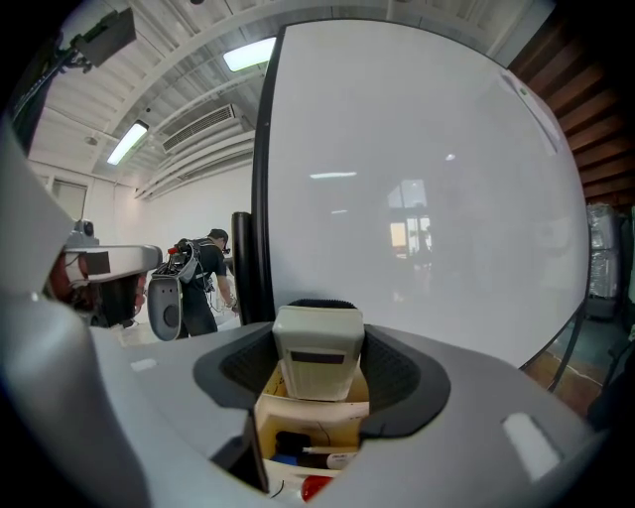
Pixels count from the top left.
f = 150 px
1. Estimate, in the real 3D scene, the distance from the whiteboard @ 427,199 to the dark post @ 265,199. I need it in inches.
6.7 inches
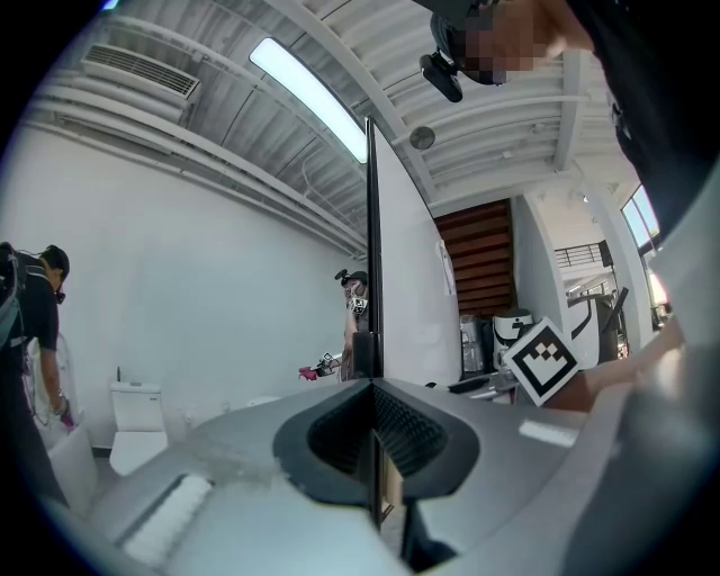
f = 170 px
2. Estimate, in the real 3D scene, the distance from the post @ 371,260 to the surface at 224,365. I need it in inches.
69.2 inches
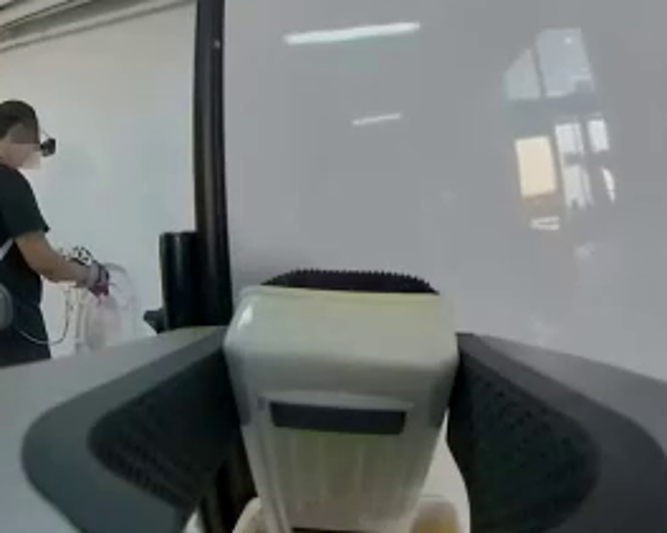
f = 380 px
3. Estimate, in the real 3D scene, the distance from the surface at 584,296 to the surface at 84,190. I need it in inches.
101.5 inches
